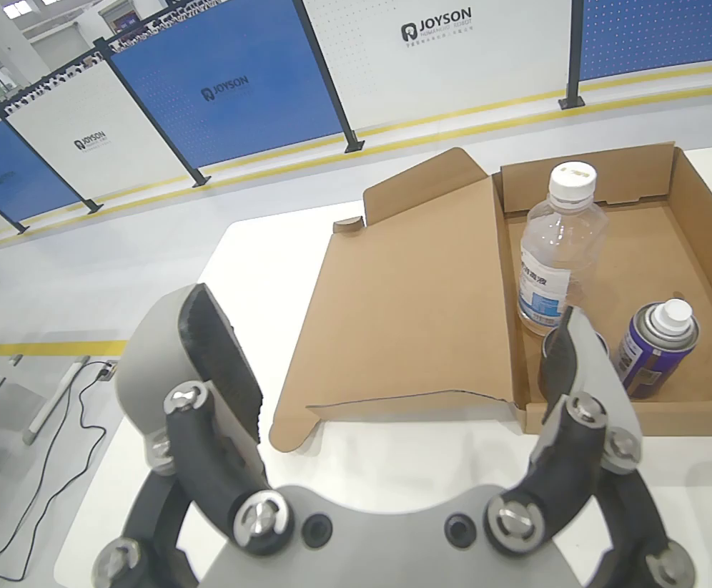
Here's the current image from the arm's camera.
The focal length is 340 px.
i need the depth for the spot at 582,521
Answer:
0.25 m.
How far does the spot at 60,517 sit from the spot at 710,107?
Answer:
3.58 m.
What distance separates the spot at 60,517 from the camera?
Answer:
1.37 m.
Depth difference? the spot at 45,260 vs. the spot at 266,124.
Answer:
0.56 m.
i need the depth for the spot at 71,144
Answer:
3.06 m.
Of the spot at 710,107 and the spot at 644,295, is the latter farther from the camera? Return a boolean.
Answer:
False
